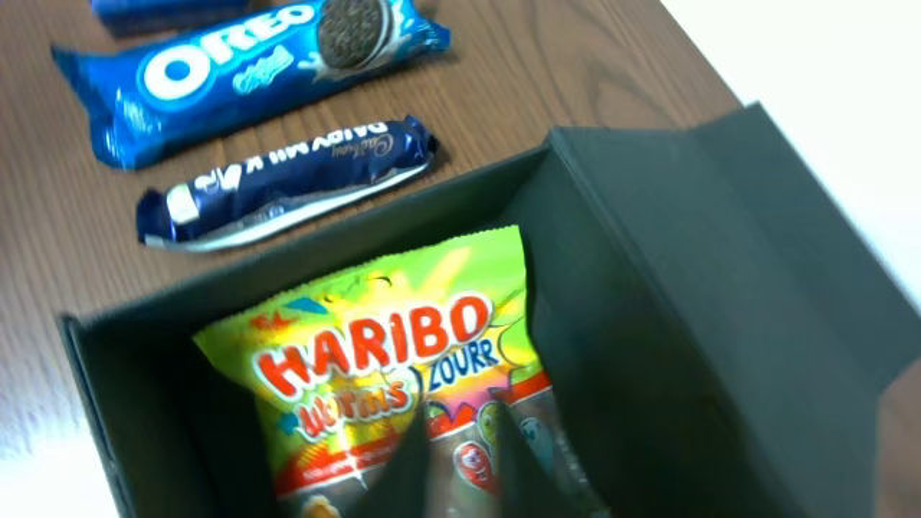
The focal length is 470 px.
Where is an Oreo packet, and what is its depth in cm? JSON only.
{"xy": [187, 88], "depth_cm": 21.4}
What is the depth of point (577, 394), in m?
0.233
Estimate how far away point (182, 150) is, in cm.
23.5
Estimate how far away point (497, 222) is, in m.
0.243
